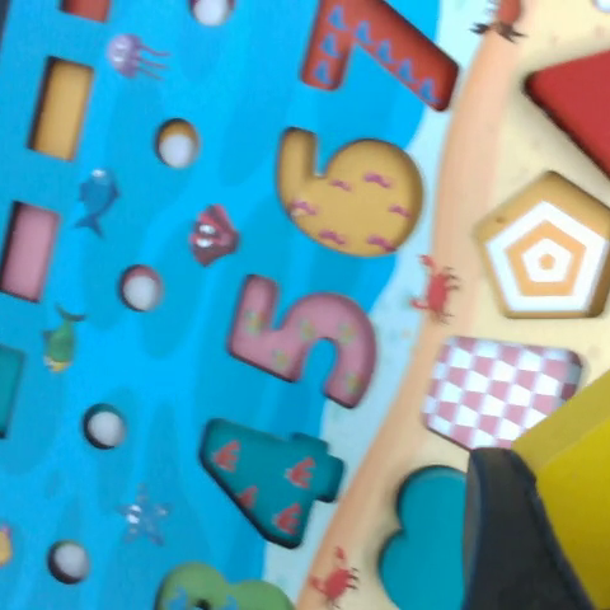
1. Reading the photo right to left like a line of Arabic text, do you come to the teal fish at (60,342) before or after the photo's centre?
after
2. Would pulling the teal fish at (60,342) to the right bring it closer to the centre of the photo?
yes
